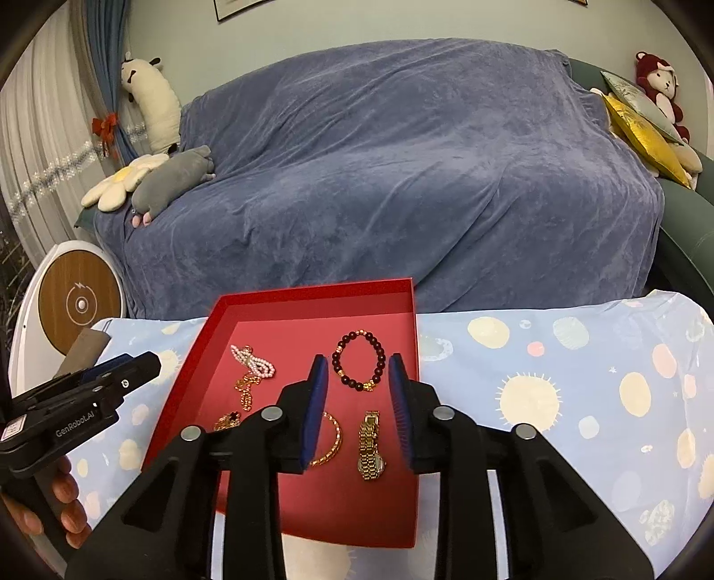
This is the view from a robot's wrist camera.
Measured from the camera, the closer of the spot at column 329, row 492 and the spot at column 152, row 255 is the spot at column 329, row 492.
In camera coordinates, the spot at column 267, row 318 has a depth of 33.7 centimeters.
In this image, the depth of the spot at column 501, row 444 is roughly 6.7 centimeters.
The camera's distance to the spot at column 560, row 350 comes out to 22.7 centimeters.
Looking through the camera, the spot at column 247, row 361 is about 28.3 centimeters away.
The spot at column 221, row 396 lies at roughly 26.4 centimeters from the camera.
